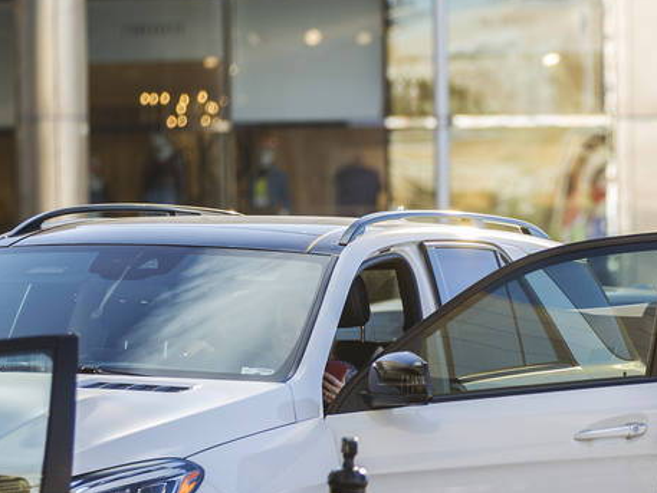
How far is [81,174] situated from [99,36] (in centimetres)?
256

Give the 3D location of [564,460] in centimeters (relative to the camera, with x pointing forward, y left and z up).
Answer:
(1736, -82, -74)

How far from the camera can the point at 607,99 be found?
184ft

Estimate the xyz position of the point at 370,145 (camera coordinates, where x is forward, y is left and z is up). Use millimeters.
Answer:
(56638, -471, 1138)

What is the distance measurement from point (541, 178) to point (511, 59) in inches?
55.3

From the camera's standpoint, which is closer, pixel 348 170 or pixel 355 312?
pixel 355 312

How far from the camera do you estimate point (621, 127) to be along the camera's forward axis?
56.0m

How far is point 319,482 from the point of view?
641 inches

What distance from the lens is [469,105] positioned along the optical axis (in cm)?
5631

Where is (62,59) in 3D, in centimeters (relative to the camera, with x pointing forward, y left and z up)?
(5529, 293, 206)

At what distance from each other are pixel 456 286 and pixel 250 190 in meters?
38.3

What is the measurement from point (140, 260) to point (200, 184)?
129ft

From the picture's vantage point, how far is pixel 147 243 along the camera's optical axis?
1817 centimetres

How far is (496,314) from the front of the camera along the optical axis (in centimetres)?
1719

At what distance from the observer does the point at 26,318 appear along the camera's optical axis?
1758cm

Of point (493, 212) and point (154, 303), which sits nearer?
point (154, 303)

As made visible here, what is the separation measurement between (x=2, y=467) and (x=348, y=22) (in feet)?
147

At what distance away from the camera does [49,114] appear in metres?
55.3

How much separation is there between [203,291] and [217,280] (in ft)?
0.45

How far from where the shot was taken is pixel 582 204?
56499mm

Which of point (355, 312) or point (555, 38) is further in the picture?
point (555, 38)
